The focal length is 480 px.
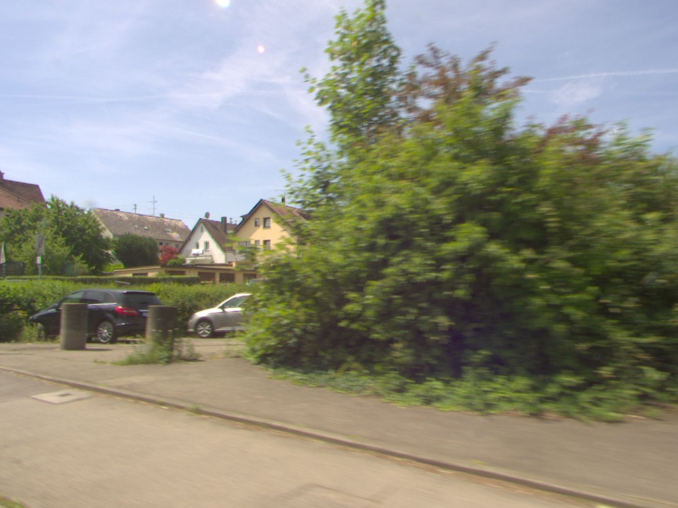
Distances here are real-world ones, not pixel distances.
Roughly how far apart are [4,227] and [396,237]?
140 ft

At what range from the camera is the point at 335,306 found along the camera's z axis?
7.05 meters

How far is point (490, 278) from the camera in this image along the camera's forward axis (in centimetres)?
559

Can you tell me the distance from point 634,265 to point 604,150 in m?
1.59

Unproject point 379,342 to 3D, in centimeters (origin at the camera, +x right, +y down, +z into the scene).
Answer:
(56, 115, 647)

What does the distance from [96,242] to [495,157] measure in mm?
40893

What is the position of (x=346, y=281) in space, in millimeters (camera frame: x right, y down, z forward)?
(115, 365, 6655)

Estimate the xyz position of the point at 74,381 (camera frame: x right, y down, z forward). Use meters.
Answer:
(-3.57, 1.67, 6.83)

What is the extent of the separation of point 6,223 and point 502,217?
49.7m

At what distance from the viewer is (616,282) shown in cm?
561

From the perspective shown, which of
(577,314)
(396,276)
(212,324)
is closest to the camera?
(577,314)

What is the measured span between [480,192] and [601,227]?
5.83 feet

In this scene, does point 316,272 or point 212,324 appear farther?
point 212,324

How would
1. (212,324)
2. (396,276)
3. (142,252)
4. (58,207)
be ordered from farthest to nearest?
(142,252) → (58,207) → (212,324) → (396,276)

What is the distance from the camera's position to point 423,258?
5.44 m

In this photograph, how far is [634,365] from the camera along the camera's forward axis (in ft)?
15.0

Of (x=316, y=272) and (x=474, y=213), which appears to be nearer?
(x=474, y=213)

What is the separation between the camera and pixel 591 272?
5.35 m

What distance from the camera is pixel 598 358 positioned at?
16.4ft

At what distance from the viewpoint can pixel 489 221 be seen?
17.3 feet

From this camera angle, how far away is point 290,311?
8947mm

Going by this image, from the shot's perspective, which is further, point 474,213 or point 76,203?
point 76,203

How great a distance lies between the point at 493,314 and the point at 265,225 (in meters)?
55.0
